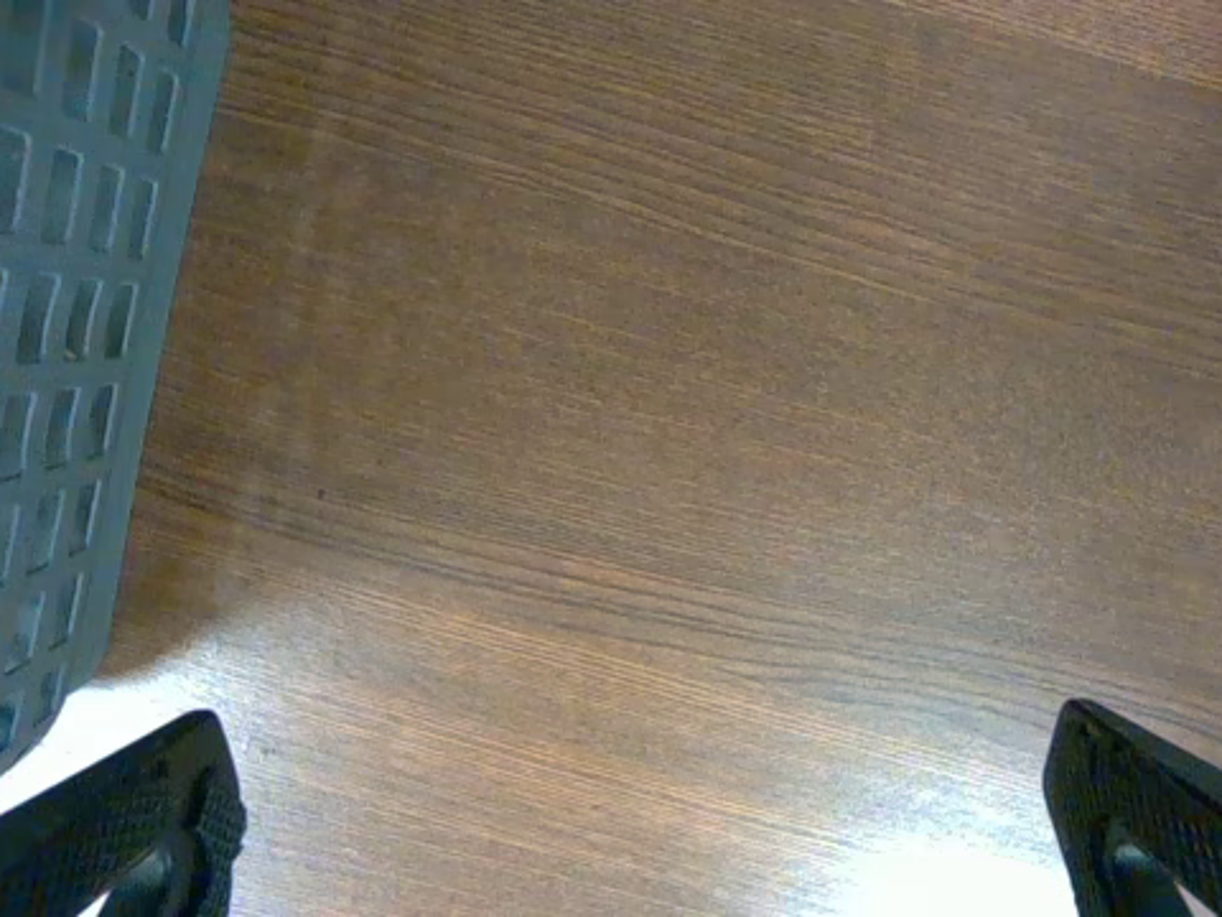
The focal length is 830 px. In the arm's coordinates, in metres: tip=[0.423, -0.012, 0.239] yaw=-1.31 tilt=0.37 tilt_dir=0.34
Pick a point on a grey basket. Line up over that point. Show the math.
Grey basket: at (19, 105)
Spot straight below the gripper: (665, 489)
Gap right in the image ≈ -0.174 m
Gap up in the image ≈ 0.117 m
Image right, in the arm's axes = (cos(yaw), sin(yaw)) = (cos(-1.31), sin(-1.31)) = (0.258, -0.966)
Image up, in the arm's axes = (-sin(yaw), cos(yaw)) = (0.966, 0.258)
Move = gap right * image right + gap up * image up = -0.174 * (0.258, -0.966) + 0.117 * (0.966, 0.258) = (0.068, 0.198) m
Goal = tip + move = (0.423, -0.012) + (0.068, 0.198) = (0.491, 0.186) m
Distance to move = sqrt(0.068^2 + 0.198^2) = 0.209 m
Lined up already (within 0.02 m)? 0.209 >= 0.02, so no
